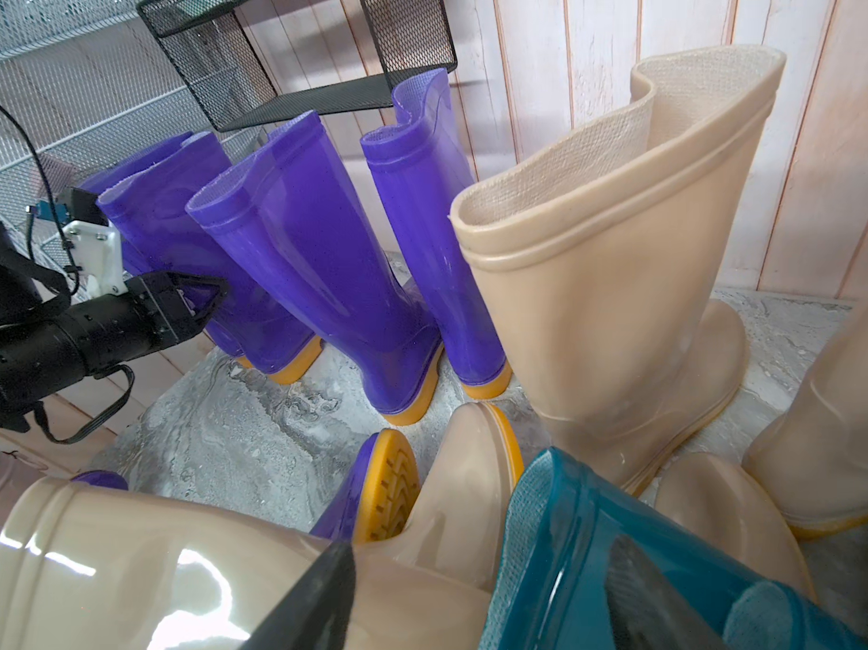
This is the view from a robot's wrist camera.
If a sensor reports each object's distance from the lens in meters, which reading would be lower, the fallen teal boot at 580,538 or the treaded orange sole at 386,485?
the fallen teal boot
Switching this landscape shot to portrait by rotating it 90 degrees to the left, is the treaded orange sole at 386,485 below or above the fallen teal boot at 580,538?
below
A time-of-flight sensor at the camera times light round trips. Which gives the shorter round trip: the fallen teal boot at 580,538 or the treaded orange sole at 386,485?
the fallen teal boot
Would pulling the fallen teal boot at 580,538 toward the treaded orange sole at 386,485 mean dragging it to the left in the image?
yes
